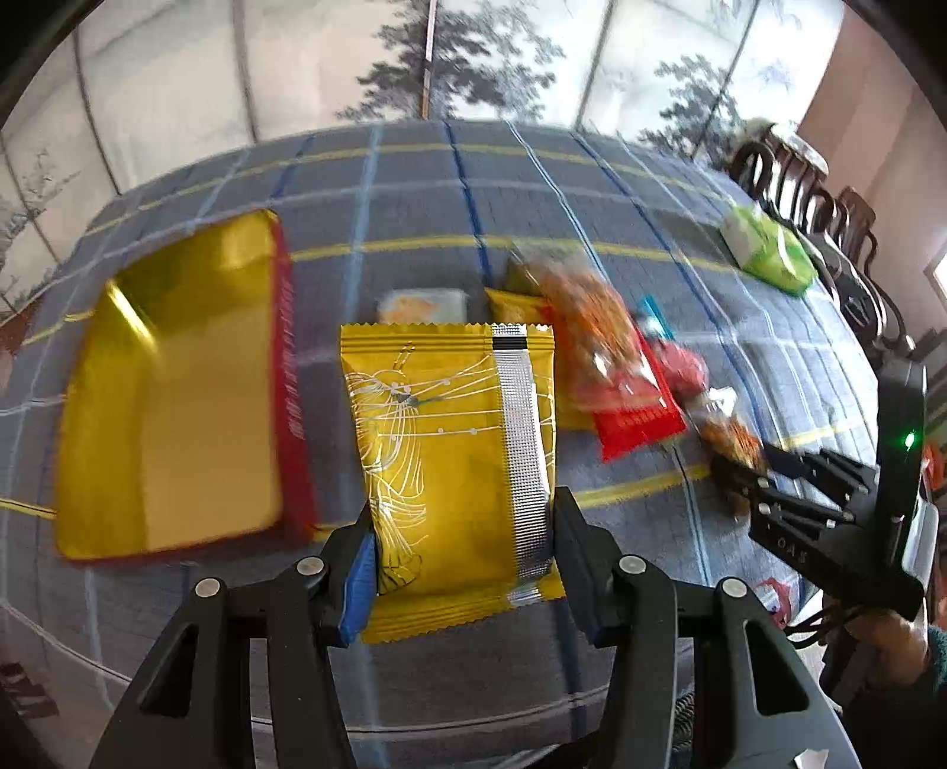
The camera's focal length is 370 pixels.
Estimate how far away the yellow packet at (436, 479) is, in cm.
11.0
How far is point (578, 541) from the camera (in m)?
0.089
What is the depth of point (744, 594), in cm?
5.9
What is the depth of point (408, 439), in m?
0.102
